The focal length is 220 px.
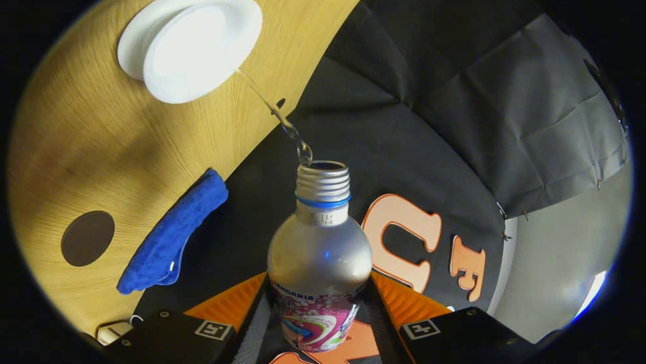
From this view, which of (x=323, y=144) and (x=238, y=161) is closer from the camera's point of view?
(x=238, y=161)

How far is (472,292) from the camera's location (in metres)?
0.582

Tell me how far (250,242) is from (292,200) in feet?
0.518

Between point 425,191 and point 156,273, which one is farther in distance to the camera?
point 425,191

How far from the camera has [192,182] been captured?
1.066 feet

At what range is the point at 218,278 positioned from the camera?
0.386 meters

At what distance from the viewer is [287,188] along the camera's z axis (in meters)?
0.533

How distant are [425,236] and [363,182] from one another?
10.96 inches

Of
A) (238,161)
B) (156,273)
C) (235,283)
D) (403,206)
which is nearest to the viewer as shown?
(156,273)

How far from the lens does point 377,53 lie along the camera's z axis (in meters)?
0.556

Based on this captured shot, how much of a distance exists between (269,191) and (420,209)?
46.3 centimetres

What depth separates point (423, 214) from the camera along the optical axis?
0.620 m

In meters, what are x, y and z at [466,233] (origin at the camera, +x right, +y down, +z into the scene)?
(0.571, 0.231, 0.678)

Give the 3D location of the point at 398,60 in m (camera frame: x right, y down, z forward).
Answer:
(0.256, -0.461, 0.571)

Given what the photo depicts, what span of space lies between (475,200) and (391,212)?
48.7 centimetres

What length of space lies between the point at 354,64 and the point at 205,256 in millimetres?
739

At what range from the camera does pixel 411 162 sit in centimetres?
67.3

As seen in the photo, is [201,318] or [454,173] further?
[454,173]

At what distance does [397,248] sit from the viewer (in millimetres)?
536

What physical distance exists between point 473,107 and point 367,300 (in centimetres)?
78.3

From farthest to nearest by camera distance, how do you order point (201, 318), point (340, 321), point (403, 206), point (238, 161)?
point (403, 206), point (238, 161), point (340, 321), point (201, 318)

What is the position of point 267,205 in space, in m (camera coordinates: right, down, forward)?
(-0.135, 0.064, 0.499)

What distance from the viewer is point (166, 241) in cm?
27.9
